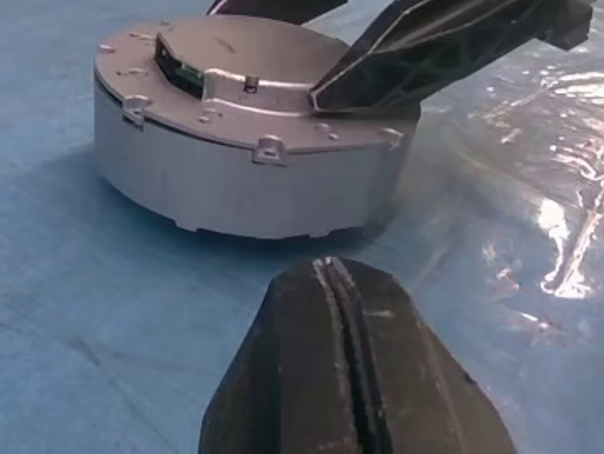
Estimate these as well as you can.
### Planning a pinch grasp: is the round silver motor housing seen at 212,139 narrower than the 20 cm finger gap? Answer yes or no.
yes

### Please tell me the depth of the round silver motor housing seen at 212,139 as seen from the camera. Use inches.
5.9 in

